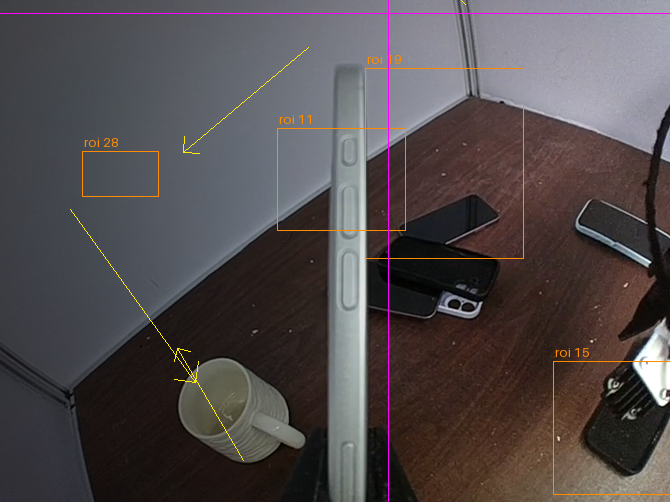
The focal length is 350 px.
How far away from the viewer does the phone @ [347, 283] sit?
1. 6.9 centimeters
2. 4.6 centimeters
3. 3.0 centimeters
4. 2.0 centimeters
1
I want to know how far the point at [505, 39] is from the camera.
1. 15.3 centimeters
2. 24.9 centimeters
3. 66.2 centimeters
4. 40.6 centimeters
3
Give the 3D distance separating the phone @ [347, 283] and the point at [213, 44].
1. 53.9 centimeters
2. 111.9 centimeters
1
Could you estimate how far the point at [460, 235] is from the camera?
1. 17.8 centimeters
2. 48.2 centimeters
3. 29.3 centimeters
2
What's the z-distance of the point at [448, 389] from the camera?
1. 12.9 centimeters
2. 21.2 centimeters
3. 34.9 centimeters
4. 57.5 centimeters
3
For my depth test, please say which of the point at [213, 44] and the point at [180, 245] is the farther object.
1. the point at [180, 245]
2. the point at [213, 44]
1
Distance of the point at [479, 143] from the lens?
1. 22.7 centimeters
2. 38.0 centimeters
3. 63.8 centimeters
3
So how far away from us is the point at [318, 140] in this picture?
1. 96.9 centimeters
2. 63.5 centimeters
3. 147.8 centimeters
2
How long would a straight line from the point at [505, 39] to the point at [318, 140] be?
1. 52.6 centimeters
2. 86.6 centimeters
1
